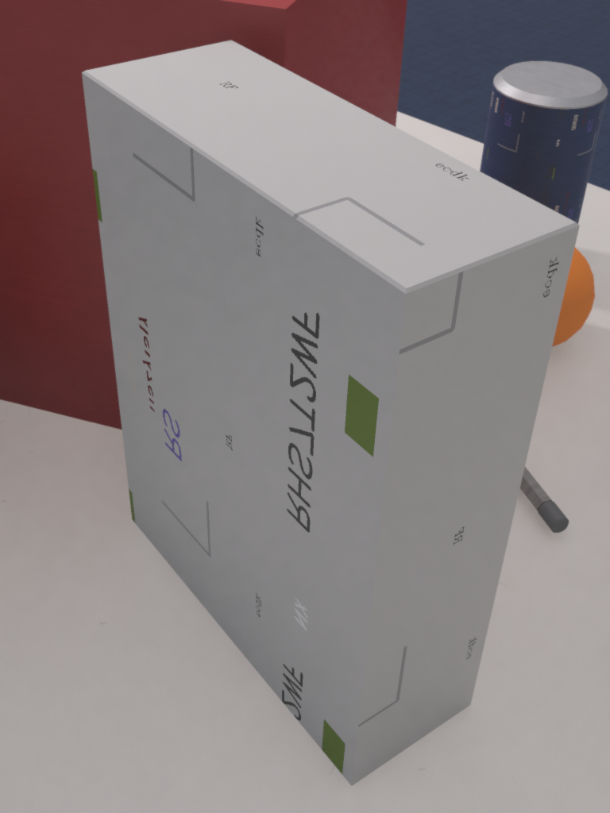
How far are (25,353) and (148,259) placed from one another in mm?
185

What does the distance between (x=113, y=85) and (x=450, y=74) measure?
8.227 feet

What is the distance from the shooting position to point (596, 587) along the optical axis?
43.4cm

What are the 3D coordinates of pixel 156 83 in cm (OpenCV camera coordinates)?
(-4.8, -10.4, 31.9)

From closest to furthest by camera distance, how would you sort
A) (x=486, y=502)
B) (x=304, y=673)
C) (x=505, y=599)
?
(x=486, y=502) < (x=304, y=673) < (x=505, y=599)

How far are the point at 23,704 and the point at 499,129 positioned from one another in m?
0.408

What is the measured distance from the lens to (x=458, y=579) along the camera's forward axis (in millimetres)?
320

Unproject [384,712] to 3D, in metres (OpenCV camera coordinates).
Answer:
(0.027, 0.105, 0.339)

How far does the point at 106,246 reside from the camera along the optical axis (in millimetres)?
363

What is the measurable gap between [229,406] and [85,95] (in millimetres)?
115

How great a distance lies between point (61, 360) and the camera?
49.2cm

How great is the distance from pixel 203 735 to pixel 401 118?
0.601 m

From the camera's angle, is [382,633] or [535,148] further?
[535,148]

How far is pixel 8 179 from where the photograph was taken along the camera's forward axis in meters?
0.435

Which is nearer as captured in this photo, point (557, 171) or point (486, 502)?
point (486, 502)

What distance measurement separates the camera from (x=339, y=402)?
0.875ft

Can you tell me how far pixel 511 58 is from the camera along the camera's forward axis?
2764 millimetres

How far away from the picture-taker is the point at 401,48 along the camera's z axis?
0.544 m

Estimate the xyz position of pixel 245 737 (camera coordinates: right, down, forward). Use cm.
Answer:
(-2.2, 12.4, 37.1)

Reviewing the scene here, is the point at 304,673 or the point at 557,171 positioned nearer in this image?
the point at 304,673

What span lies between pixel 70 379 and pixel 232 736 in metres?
0.208

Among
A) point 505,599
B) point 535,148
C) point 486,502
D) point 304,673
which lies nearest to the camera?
point 486,502

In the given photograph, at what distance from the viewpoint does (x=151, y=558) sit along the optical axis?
0.439m
